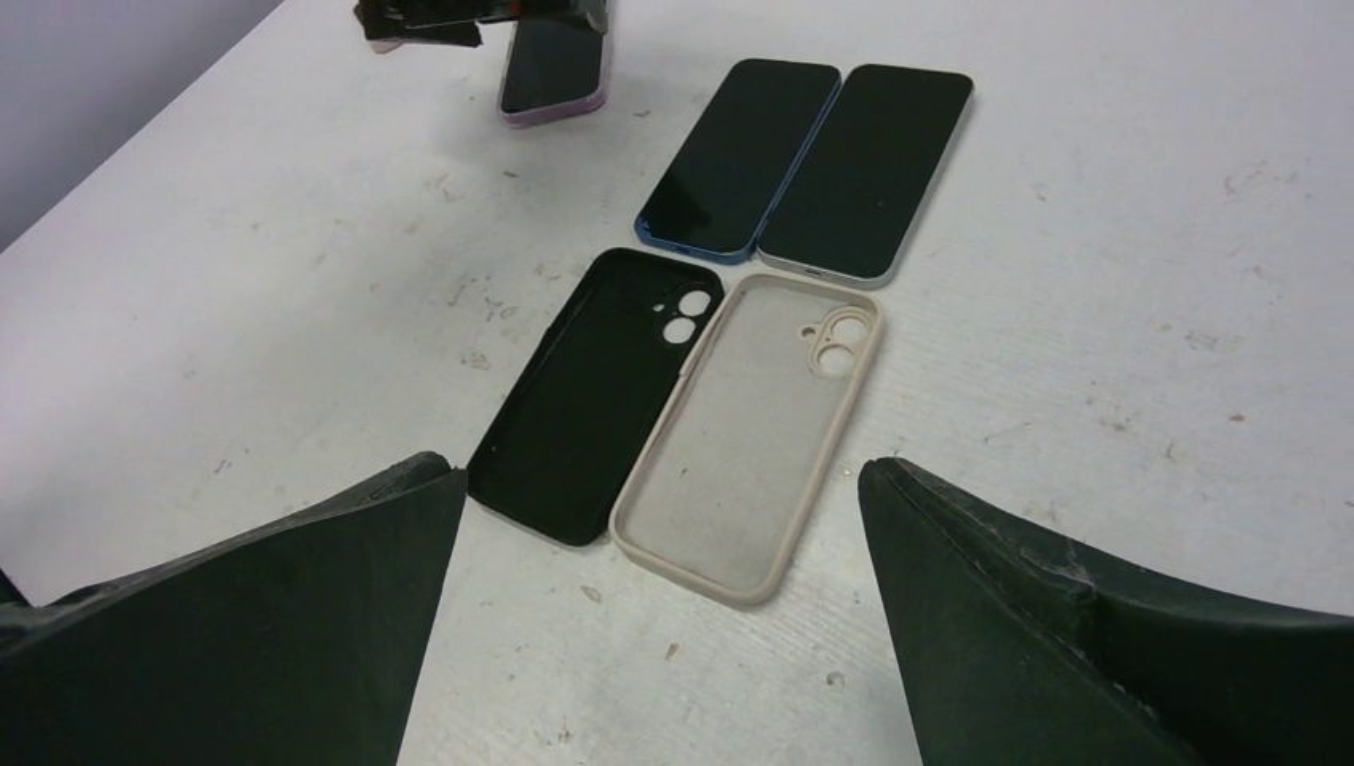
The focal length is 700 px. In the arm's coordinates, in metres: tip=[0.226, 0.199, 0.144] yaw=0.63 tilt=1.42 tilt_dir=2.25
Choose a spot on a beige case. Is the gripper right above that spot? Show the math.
Beige case: pixel (717, 498)
Going straight down, the gripper lands at: (757, 614)
Offset right in the picture ≈ -0.013 m
Offset up in the picture ≈ 0.048 m
Picture right, in the arm's axes = (cos(yaw), sin(yaw)) = (cos(0.63), sin(0.63)) = (0.808, 0.589)
Picture up, in the arm's axes = (-sin(yaw), cos(yaw)) = (-0.589, 0.808)
Move = offset right × picture right + offset up × picture up = -0.013 × (0.808, 0.589) + 0.048 × (-0.589, 0.808) = (-0.039, 0.031) m
Target = tip + move = (0.226, 0.199) + (-0.039, 0.031) = (0.187, 0.230) m
Length of the move = √((-0.039)² + 0.031²) = 0.050 m
Lined up (within 0.02 m)? 0.050 ≥ 0.02, so no
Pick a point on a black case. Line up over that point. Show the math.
Black case: pixel (566, 438)
Going straight down, the gripper lands at: (757, 614)
Offset right in the picture ≈ -0.085 m
Offset up in the picture ≈ 0.084 m
Picture right, in the arm's axes = (cos(yaw), sin(yaw)) = (cos(0.63), sin(0.63)) = (0.808, 0.589)
Picture up, in the arm's axes = (-sin(yaw), cos(yaw)) = (-0.589, 0.808)
Move = offset right × picture right + offset up × picture up = -0.085 × (0.808, 0.589) + 0.084 × (-0.589, 0.808) = (-0.118, 0.018) m
Target = tip + move = (0.226, 0.199) + (-0.118, 0.018) = (0.108, 0.217) m
Length of the move = √((-0.118)² + 0.018²) = 0.119 m
Already lined up (within 0.02 m)? 0.119 ≥ 0.02, so no
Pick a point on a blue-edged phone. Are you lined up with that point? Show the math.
Blue-edged phone: pixel (720, 184)
Going straight down, the gripper lands at: (757, 614)
Offset right in the picture ≈ -0.005 m
Offset up in the picture ≈ 0.230 m
Picture right, in the arm's axes = (cos(yaw), sin(yaw)) = (cos(0.63), sin(0.63)) = (0.808, 0.589)
Picture up, in the arm's axes = (-sin(yaw), cos(yaw)) = (-0.589, 0.808)
Move = offset right × picture right + offset up × picture up = -0.005 × (0.808, 0.589) + 0.230 × (-0.589, 0.808) = (-0.140, 0.183) m
Target = tip + move = (0.226, 0.199) + (-0.140, 0.183) = (0.086, 0.382) m
Length of the move = √((-0.140)² + 0.183²) = 0.230 m
Lined up (within 0.02 m)? 0.230 ≥ 0.02, so no
